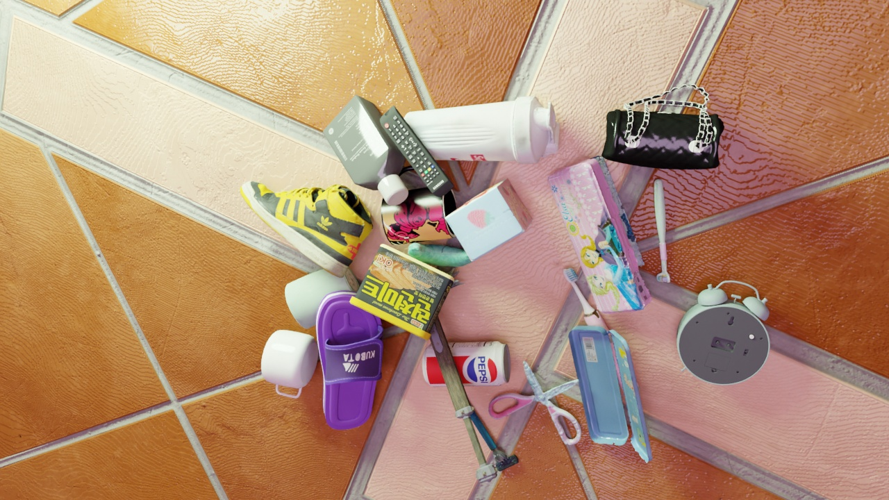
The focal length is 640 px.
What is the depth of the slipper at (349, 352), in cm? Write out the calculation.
Opposite edges: (349, 291), (349, 429)
Real span across the line of sight ~ 22.4 cm
Apparent span = 429 - 291 = 138 px
Distance from the camera = focal length * real span / apparent span = 640 * 22.4 / 138 = 103.9 cm
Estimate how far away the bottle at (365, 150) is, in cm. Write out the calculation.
Opposite edges: (342, 108), (401, 203)
Real span across the line of sight ~ 16.7 cm
Apparent span = sqrt((401 - 342)**2 + (203 - 108)**2) = 112 px
Distance from the camera = focal length * real span / apparent span = 640 * 16.7 / 112 = 95.4 cm
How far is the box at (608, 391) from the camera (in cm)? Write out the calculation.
Opposite edges: (574, 327), (648, 461)
Real span across the line of sight ~ 23.3 cm
Apparent span = sqrt((648 - 574)**2 + (461 - 327)**2) = 153 px
Distance from the camera = focal length * real span / apparent span = 640 * 23.3 / 153 = 97.5 cm
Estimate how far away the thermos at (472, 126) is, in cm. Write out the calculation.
Opposite edges: (422, 143), (557, 125)
Real span across the line of sight ~ 19.9 cm
Apparent span = sqrt((557 - 422)**2 + (143 - 125)**2) = 136 px
Distance from the camera = focal length * real span / apparent span = 640 * 19.9 / 136 = 93.6 cm
